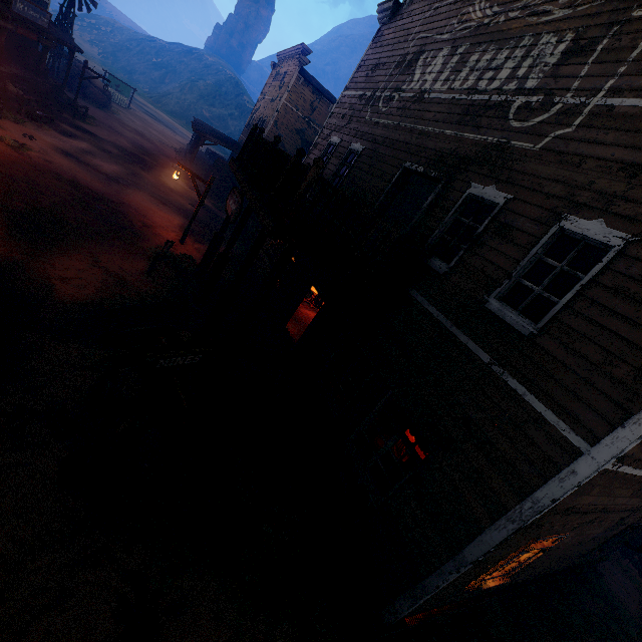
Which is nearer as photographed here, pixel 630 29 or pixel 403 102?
pixel 630 29

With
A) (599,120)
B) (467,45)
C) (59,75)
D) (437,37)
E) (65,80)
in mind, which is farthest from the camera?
(59,75)

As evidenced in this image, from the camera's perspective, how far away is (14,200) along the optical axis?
1016cm

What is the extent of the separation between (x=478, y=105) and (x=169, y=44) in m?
100.0

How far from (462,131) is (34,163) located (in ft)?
52.6

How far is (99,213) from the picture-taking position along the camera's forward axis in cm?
1276

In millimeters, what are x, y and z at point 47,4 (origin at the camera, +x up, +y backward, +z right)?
(20458, -20750, -17670)

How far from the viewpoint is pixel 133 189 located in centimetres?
1719

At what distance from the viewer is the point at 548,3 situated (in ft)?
20.8

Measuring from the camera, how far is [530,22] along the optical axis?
652cm

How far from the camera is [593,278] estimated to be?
4.25 m

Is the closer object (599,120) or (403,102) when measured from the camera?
(599,120)

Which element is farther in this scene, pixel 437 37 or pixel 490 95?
pixel 437 37

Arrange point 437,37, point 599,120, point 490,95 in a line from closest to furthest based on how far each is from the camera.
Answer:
point 599,120 < point 490,95 < point 437,37

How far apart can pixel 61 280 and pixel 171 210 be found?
10.8 meters

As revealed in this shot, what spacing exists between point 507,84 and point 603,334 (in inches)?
218

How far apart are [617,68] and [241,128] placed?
2740 inches

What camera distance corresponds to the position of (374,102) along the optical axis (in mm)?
10625

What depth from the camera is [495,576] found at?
5.86m

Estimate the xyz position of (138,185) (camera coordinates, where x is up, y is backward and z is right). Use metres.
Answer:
(7.70, -18.19, -10.32)

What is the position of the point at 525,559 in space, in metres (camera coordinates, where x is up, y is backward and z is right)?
(-4.44, -5.98, 3.80)

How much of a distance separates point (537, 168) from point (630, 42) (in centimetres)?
203

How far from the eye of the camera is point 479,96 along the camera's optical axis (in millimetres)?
6934
